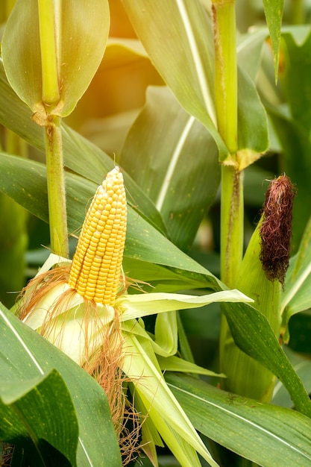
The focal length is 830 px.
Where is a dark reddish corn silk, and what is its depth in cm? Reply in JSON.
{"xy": [277, 229], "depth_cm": 76.0}
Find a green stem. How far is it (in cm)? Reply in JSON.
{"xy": [57, 189], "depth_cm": 76.8}
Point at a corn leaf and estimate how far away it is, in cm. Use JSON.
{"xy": [172, 164], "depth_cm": 102.4}
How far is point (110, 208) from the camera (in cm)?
71.0
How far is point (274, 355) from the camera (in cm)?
79.8
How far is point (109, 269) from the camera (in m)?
0.734
